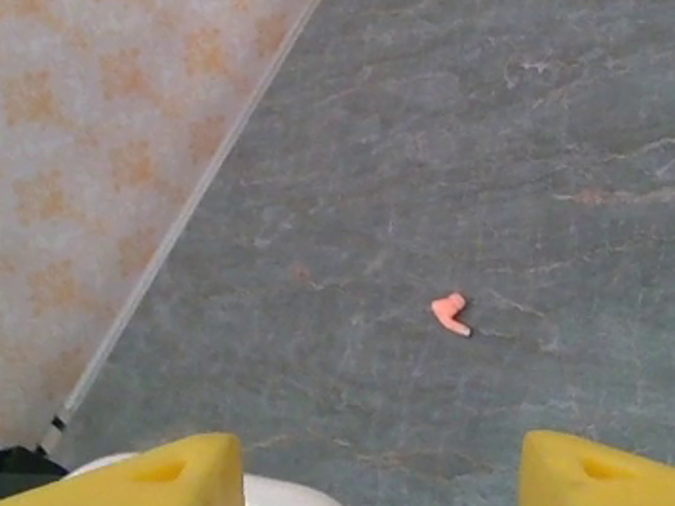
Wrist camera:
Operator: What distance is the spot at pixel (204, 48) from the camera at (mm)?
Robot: Roughly 787 mm.
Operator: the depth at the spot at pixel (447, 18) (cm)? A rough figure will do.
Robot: Roughly 63 cm.
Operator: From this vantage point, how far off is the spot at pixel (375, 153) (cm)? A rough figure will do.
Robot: Looks like 61 cm.
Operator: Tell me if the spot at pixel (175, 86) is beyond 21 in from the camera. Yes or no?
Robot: yes
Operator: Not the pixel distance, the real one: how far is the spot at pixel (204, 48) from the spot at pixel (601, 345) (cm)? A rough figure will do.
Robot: 54 cm or so.
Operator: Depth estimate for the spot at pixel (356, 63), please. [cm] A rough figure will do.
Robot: 67 cm from the camera.
